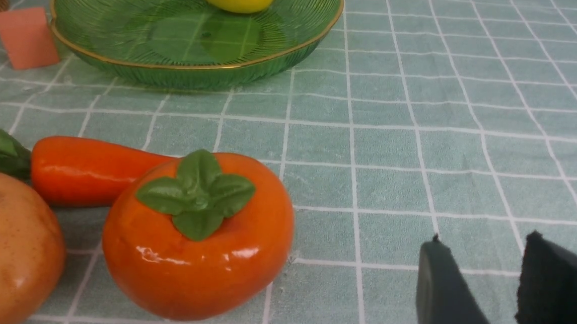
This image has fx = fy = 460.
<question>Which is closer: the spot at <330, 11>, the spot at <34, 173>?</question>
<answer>the spot at <34, 173></answer>
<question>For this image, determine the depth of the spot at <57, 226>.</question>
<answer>228 millimeters</answer>
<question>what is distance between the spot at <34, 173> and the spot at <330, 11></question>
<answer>276 millimeters</answer>
